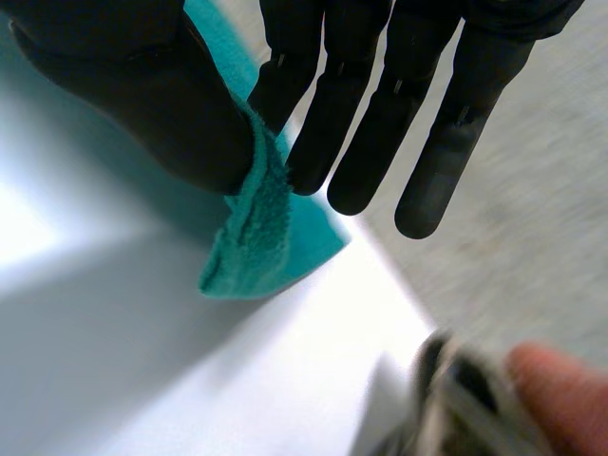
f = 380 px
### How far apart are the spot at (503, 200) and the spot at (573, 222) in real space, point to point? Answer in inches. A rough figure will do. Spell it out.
three inches

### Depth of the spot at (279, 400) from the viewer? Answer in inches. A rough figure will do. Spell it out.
nine inches

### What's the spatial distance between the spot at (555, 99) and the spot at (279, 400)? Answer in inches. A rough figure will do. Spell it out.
eighteen inches

